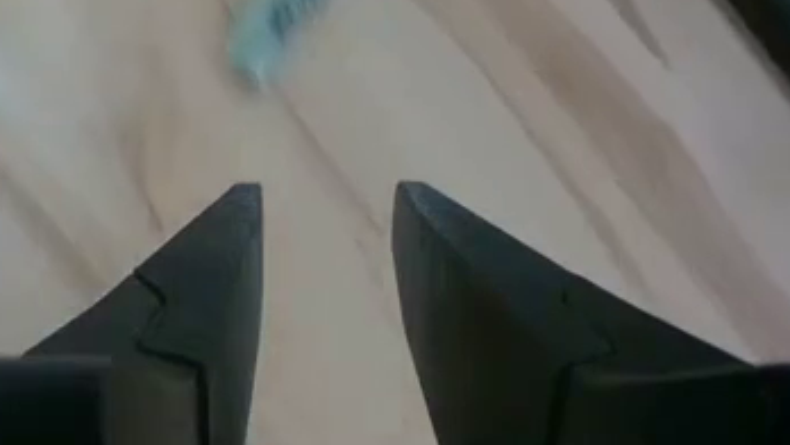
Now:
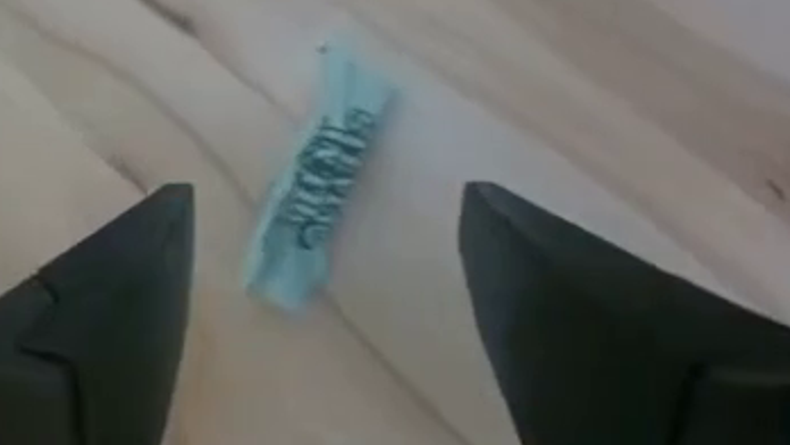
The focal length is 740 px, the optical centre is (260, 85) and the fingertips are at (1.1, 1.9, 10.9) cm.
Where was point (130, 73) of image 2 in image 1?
out of view
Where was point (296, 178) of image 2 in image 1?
out of view
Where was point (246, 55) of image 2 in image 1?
out of view
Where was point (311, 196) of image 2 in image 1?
[294, 5]
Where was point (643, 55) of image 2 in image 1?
out of view
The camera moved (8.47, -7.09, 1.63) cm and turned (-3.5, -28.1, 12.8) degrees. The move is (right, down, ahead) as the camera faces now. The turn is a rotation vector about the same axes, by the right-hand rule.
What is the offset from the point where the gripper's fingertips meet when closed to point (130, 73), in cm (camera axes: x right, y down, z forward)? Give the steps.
Same point in image 1: out of view, so can't triangulate
Estimated depth: about 18.3 cm
Right of the camera = (x - centre x) * depth / focal length = (130 - 260) * 18.3 / 740 = -3.2 cm
Down from the camera = (y - centre y) * depth / focal length = (73 - 85) * 18.3 / 740 = -0.3 cm
From the fingertips = (right, down, depth) - fingertips = (-3.2, -0.3, 18.3) - (1.1, 1.9, 10.9) = (-4.3, -2.2, 7.4) cm
If I closed now, would that point be between the fingertips? no
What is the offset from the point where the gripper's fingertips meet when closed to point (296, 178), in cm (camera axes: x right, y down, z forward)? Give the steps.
Same point in image 1: out of view, so can't triangulate
Estimated depth: about 16.2 cm
Right of the camera = (x - centre x) * depth / focal length = (296 - 260) * 16.2 / 740 = 0.8 cm
Down from the camera = (y - centre y) * depth / focal length = (178 - 85) * 16.2 / 740 = 2.0 cm
From the fingertips = (right, down, depth) - fingertips = (0.8, 2.0, 16.2) - (1.1, 1.9, 10.9) = (-0.3, 0.1, 5.3) cm
If I closed now, would that point be between the fingertips? no
